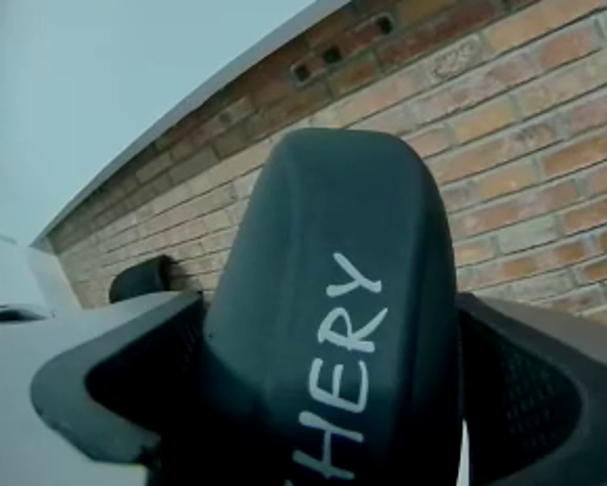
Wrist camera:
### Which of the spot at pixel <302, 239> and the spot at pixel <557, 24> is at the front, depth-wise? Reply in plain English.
Weighing the spot at pixel <302, 239> against the spot at pixel <557, 24> for camera distance, the nearer is the spot at pixel <302, 239>.

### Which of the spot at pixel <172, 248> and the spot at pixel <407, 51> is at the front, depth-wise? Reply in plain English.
Weighing the spot at pixel <172, 248> against the spot at pixel <407, 51> for camera distance, the nearer is the spot at pixel <407, 51>.

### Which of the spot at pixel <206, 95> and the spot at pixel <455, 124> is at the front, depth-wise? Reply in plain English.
Weighing the spot at pixel <206, 95> against the spot at pixel <455, 124> for camera distance, the nearer is the spot at pixel <455, 124>.

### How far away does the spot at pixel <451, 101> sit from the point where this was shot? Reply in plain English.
In this image, the depth of the spot at pixel <451, 101> is roughly 476 mm.

